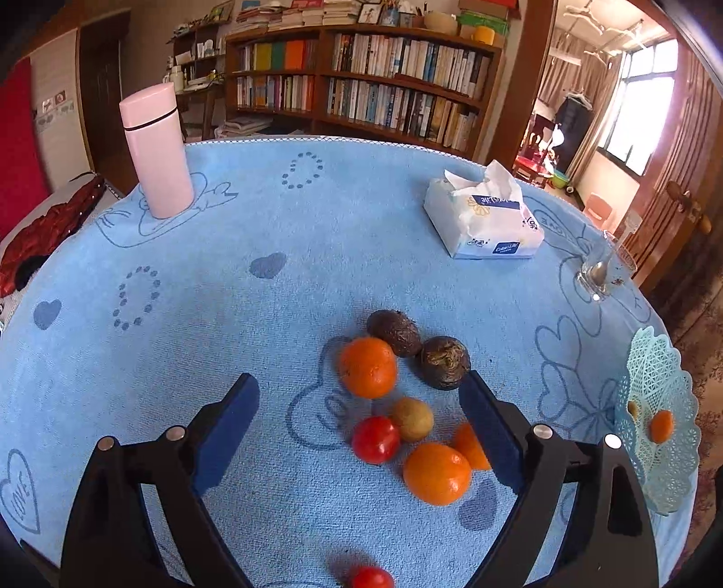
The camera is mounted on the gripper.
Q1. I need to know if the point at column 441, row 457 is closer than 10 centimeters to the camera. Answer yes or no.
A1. No

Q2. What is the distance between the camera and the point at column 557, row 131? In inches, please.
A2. Roughly 74 inches

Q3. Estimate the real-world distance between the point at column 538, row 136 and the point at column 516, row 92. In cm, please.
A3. Roughly 185 centimeters

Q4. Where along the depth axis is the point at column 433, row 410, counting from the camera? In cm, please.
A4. Roughly 18 centimeters

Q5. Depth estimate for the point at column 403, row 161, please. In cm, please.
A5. Roughly 35 centimeters

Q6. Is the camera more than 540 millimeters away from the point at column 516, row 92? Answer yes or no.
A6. Yes

